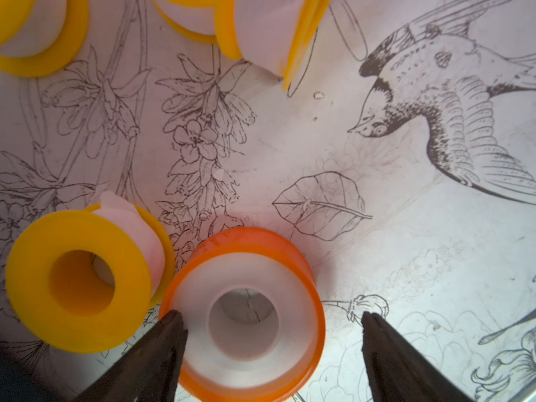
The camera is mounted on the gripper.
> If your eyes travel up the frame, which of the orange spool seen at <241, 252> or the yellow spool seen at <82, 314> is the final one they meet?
the orange spool
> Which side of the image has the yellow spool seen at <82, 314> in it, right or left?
left
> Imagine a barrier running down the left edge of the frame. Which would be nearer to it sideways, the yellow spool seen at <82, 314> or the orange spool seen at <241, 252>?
the yellow spool
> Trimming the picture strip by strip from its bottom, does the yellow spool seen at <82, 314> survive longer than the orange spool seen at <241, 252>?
no
